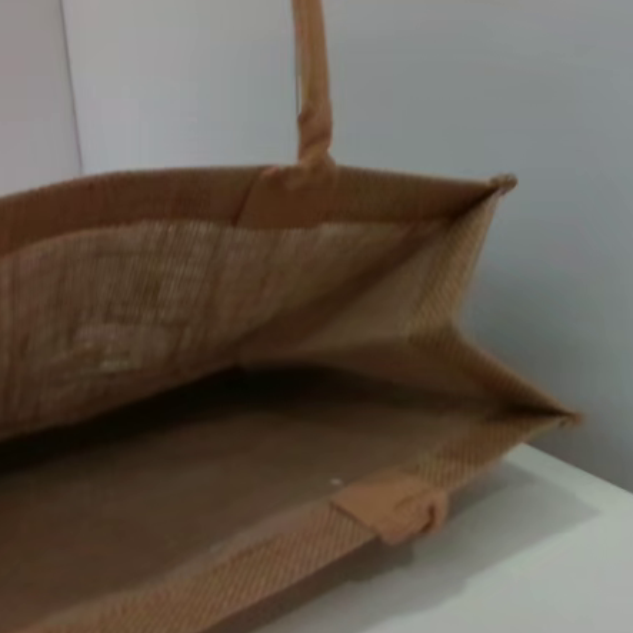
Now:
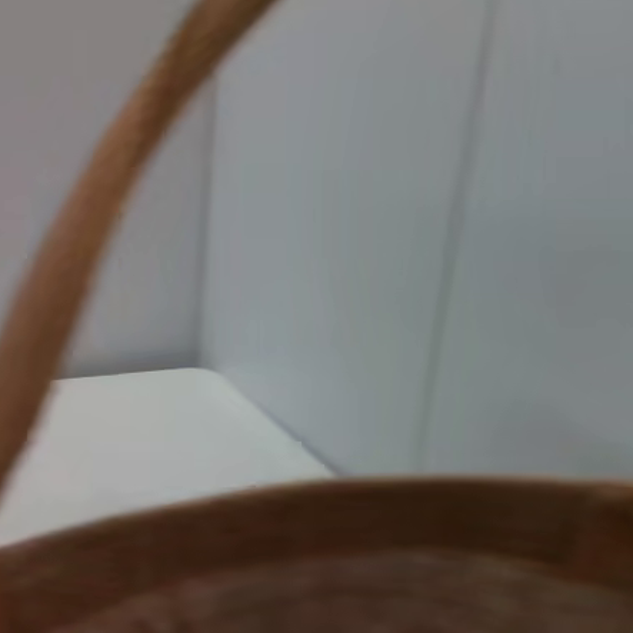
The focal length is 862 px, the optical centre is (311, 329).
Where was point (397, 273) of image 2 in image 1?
[257, 94]
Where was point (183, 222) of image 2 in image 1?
[50, 96]
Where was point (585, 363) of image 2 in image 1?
[417, 123]
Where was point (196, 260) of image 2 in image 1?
[69, 134]
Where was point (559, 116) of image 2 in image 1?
out of view
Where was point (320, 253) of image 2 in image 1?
[186, 96]
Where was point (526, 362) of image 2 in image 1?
[373, 138]
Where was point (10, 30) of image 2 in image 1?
out of view
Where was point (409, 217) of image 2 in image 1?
[259, 38]
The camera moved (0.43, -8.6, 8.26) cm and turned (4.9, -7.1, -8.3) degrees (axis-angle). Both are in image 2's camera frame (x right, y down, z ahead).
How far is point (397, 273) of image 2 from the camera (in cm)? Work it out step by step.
In image 1: (257, 94)
Lens distortion: small
With the camera's turn undone = (257, 94) rotated by (-4.9, 7.1, 8.3) degrees = (392, 173)
Parallax in y = 173 − 273 = -100 px
Pixels from centre = 173 − 329 = -156 px
Depth = (focal length × move down − pixels from centre × move ahead) ÷ parallax = (862 × (-8.6) − (-156) × 8.26) ÷ (-100) = (-7413.2 − (-1288.56)) ÷ (-100) = -6124.64 ÷ (-100) = 61.2 cm
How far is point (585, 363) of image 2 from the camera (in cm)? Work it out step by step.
In image 1: (417, 123)
Lens distortion: small
With the camera's turn undone = (417, 123) rotated by (-4.9, 7.1, 8.3) degrees = (549, 221)
Parallax in y = 221 − 363 = -142 px
Pixels from centre = 221 − 329 = -108 px
Depth = (focal length × move down − pixels from centre × move ahead) ÷ parallax = (862 × (-8.6) − (-108) × 8.26) ÷ (-142) = (-7413.2 − (-892.08)) ÷ (-142) = -6521.12 ÷ (-142) = 45.9 cm
